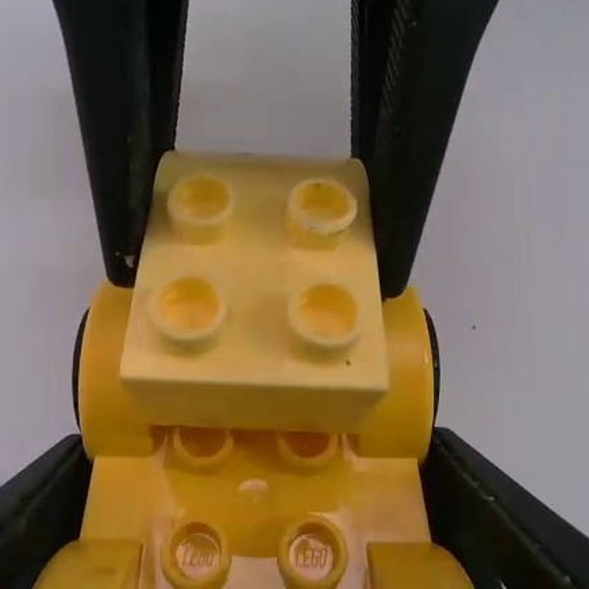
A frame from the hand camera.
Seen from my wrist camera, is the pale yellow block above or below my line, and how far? 4cm up
